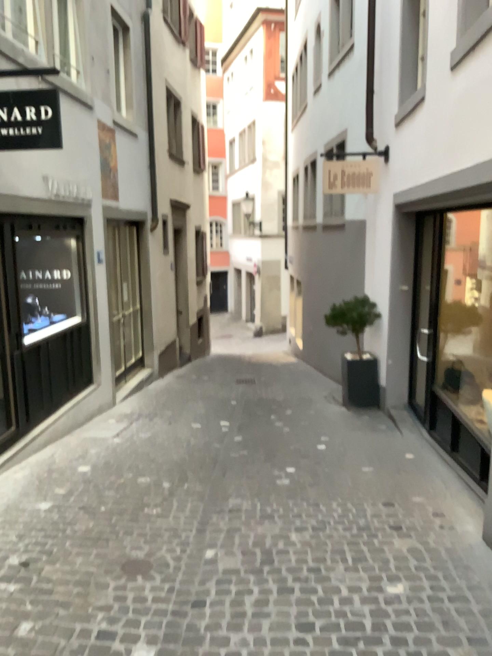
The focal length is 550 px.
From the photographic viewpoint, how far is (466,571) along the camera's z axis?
2988 millimetres

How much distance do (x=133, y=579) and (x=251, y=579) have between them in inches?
25.0

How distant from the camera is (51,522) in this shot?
3.65m

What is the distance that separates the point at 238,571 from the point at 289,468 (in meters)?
1.82

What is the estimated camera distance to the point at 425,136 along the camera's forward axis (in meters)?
4.33

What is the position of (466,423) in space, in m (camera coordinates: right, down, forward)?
(1.79, 0.79, 4.51)

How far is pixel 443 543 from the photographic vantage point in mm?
3330

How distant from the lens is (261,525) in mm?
3676

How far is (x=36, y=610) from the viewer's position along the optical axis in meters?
2.66

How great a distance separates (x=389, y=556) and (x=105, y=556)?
1.65 meters

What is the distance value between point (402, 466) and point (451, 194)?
2292 millimetres

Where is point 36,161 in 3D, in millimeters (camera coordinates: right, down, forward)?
(-1483, -1156, 3881)

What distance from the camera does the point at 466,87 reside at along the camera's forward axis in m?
3.67

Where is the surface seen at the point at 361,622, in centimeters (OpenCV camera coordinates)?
(53, 137, 256)

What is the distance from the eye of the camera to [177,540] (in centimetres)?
345

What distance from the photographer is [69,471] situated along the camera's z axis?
15.3 ft
